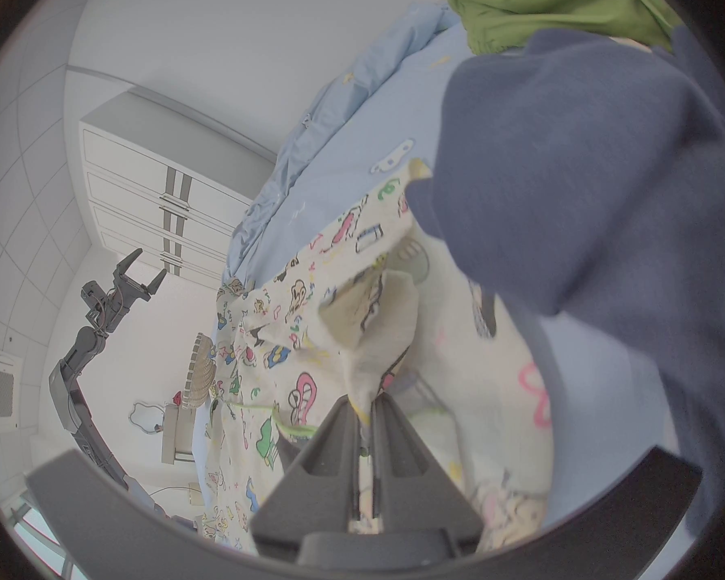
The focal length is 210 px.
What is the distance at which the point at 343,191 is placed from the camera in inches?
9.07

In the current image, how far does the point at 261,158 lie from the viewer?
4.442 ft

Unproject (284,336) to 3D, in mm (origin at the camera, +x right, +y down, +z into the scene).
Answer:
(-73, 44, 189)

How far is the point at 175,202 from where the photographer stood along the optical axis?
109.3cm

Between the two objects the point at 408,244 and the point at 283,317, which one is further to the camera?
the point at 283,317

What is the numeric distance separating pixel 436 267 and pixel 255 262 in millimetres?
537

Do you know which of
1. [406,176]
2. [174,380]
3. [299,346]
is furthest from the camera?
[174,380]

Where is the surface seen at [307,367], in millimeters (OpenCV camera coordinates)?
(-40, 56, 144)

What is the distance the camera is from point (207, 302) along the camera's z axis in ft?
7.15

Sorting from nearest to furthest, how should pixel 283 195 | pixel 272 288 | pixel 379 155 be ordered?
1. pixel 379 155
2. pixel 272 288
3. pixel 283 195

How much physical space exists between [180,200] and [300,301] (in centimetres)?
160.5

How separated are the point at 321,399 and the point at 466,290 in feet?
0.35

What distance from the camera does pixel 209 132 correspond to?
1076 millimetres

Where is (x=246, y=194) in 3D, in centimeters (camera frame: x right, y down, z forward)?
(-74.2, -60.9, 116.5)

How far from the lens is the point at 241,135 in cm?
119.1

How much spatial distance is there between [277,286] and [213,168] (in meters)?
1.37

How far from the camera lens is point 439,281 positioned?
9.9 centimetres

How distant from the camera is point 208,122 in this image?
3.407 feet

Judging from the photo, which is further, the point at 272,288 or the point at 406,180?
the point at 272,288

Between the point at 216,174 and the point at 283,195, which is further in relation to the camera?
the point at 216,174

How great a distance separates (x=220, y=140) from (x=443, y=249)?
1814mm

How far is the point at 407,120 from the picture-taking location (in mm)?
180

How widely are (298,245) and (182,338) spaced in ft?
9.95
